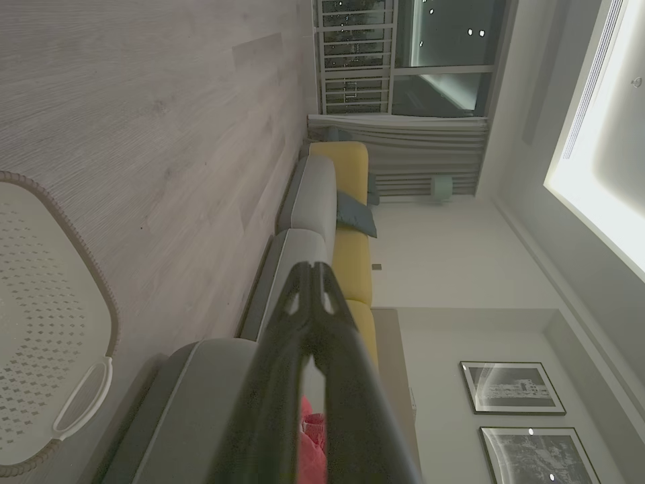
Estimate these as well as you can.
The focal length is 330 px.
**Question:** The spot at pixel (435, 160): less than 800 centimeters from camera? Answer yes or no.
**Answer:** Yes.

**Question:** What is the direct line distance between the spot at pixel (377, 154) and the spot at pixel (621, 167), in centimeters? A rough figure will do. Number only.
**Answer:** 259

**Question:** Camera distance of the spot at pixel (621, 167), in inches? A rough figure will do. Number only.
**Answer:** 118

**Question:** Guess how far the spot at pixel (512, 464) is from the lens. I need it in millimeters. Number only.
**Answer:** 2278

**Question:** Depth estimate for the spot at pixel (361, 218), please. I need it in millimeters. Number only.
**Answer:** 3303

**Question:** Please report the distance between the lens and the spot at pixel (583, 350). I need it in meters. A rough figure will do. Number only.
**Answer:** 2.70

